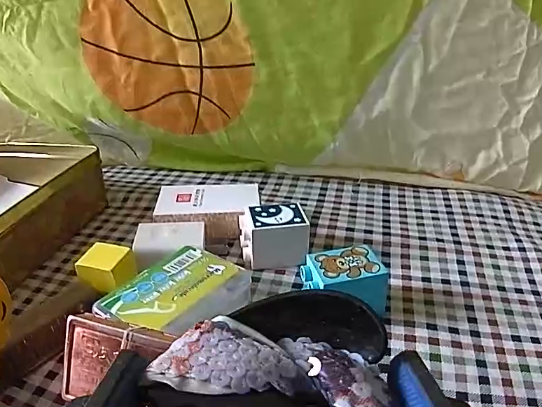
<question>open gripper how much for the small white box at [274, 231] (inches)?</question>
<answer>Approximately 1.7 inches.</answer>
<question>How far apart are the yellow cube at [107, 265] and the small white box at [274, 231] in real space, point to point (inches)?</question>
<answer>approx 4.1 inches</answer>
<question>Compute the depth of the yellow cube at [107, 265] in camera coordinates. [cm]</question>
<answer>About 23.5 centimetres.</answer>
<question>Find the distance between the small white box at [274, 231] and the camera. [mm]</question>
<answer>The camera is 268 millimetres from the small white box at [274, 231].</answer>
